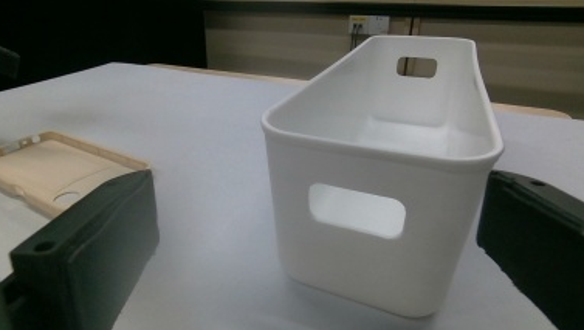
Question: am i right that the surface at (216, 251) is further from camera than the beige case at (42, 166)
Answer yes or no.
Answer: No.

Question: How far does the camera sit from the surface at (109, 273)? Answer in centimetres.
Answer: Approximately 6.4cm.

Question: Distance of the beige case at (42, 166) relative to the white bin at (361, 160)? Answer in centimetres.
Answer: Approximately 31.5cm.

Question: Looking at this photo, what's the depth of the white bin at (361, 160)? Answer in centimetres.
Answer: Approximately 12.8cm.

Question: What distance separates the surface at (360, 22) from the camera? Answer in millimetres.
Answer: Approximately 1460mm.

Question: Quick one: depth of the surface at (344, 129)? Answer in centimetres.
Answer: Approximately 30.0cm.

